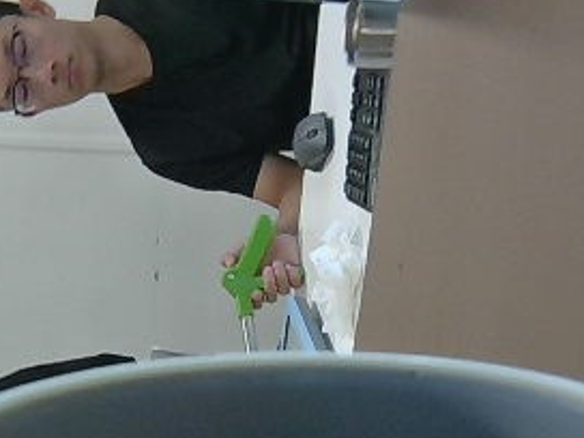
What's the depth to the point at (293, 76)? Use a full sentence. Relative to the camera, the point at (293, 76) sits at a depth of 1.65 m.
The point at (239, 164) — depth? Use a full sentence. Along the camera's viewing axis, the point at (239, 164) is 1.72 m out.
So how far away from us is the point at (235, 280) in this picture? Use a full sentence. The camera sees the point at (235, 280) at a depth of 1.43 m.
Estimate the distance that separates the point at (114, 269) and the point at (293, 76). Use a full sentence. Between the point at (114, 269) and the point at (293, 76), the distance is 1.25 m.
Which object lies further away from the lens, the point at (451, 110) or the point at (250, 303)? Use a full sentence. Of the point at (451, 110) and the point at (250, 303), the camera is farther from the point at (250, 303).
